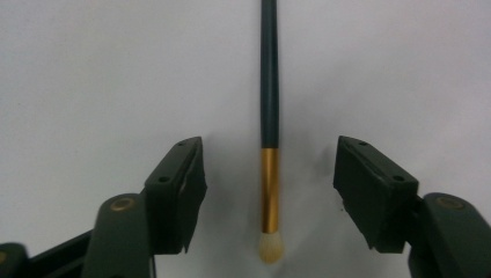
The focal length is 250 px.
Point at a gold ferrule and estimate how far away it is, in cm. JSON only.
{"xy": [270, 181], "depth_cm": 10.8}
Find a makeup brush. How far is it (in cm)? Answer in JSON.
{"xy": [270, 242], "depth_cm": 11.1}
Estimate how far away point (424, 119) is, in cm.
11.5
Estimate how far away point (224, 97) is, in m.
0.112
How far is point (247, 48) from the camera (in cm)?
11.2
